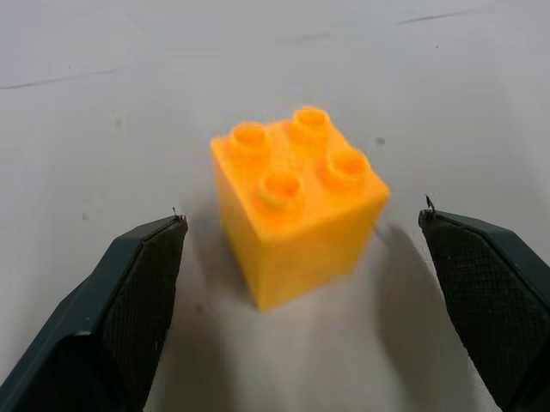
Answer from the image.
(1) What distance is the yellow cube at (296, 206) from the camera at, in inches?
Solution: 2.9
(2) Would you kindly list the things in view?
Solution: Orange toy brick, two gripper fingers, pale surface
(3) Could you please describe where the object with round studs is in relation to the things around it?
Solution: It is on a pale surface, between the two dark gripper fingers.
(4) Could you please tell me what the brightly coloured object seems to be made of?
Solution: It seems to be made of plastic.
